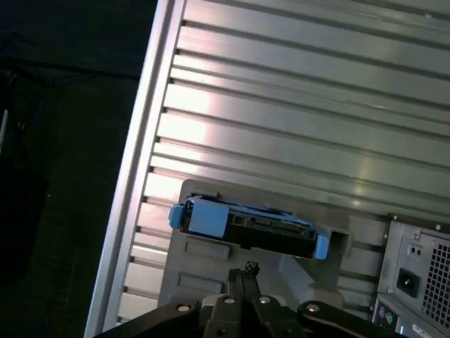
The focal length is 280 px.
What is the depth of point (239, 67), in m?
0.366
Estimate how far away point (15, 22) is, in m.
1.219
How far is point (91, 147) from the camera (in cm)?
117.6
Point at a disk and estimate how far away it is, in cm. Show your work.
Pixel: (246, 227)
Opposite edges: (171, 209), (328, 244)
Size in the image = √((328 - 171)² + (244 - 209)²) = 161 px
Physical size ≈ 11.4 cm
Distance from the camera = focal length × physical size / size in the image = 280 × 11.4 / 161 = 19.8 cm
